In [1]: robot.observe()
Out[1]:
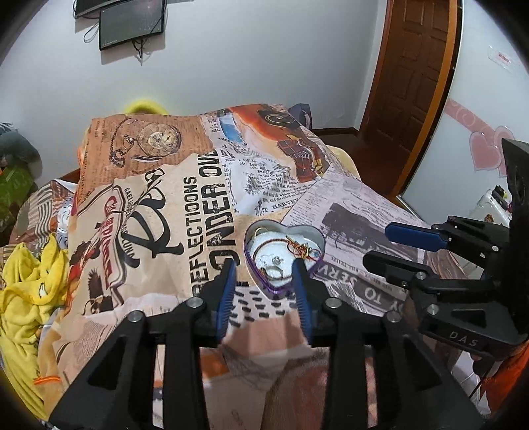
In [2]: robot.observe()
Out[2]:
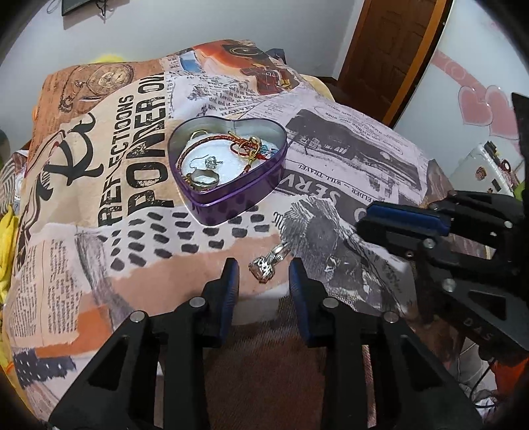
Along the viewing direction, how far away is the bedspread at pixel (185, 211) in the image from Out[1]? 0.295 m
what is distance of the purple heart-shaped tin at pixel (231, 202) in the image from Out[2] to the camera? 0.137 m
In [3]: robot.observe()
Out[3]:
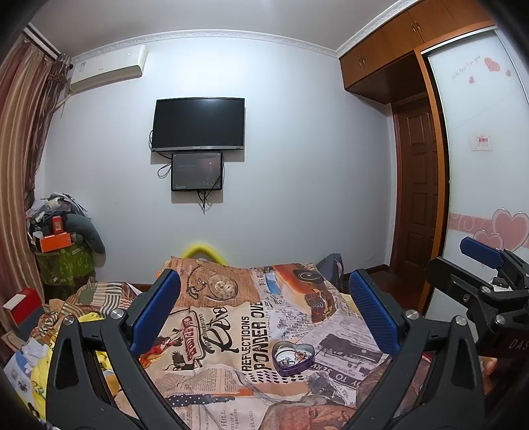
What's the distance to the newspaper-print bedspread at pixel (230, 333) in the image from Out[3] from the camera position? 0.478 m
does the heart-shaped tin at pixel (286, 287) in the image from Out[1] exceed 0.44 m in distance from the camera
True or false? false
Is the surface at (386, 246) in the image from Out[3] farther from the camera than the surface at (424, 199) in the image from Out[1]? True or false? true
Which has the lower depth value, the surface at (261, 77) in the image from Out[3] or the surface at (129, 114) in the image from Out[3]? the surface at (129, 114) in the image from Out[3]
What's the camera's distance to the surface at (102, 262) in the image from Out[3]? 1.339 m
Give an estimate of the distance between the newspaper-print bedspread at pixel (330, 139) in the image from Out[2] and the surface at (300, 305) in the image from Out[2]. 0.185 m
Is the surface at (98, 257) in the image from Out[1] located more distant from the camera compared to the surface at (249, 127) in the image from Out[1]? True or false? false
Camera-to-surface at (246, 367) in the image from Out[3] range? 0.358 m
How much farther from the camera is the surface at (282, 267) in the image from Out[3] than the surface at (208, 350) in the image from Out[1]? 0.895 m
